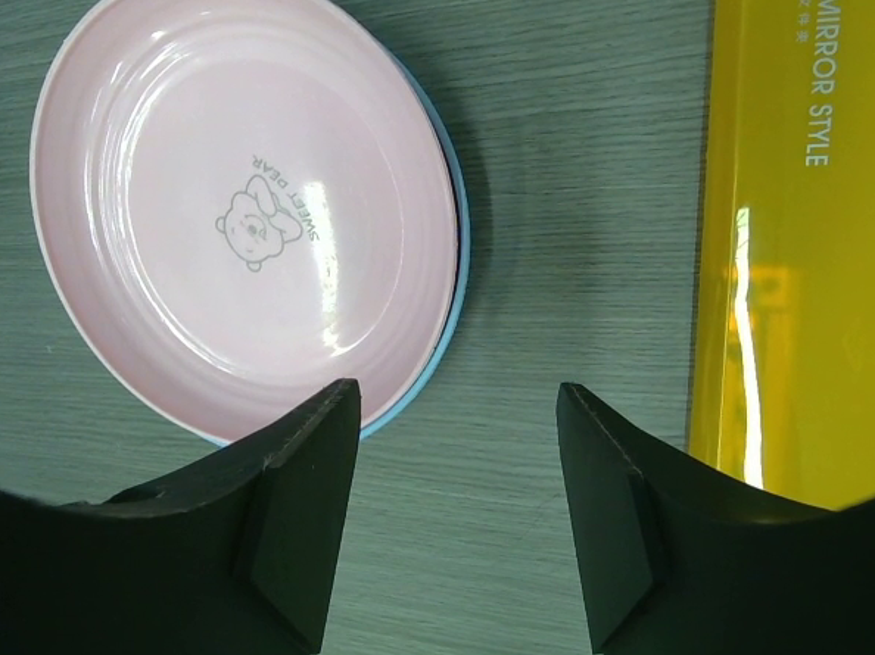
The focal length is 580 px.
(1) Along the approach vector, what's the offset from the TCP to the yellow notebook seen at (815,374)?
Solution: 3.4 cm
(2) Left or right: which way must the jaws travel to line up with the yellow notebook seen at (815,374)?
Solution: Right
